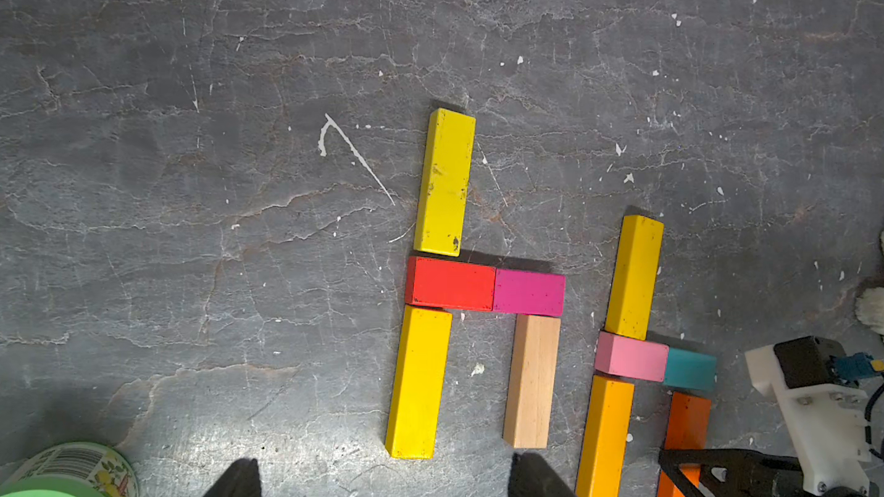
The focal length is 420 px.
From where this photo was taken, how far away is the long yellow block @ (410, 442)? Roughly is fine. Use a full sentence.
The long yellow block @ (410, 442) sits 266 mm from the camera.
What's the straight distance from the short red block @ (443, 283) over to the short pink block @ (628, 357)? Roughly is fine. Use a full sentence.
The distance from the short red block @ (443, 283) to the short pink block @ (628, 357) is 172 mm.
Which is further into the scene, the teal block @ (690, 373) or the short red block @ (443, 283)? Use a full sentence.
Comparing the teal block @ (690, 373) with the short red block @ (443, 283), the object at greater depth is the teal block.
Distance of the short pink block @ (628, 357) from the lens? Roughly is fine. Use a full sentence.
The z-distance from the camera to the short pink block @ (628, 357) is 325 mm.
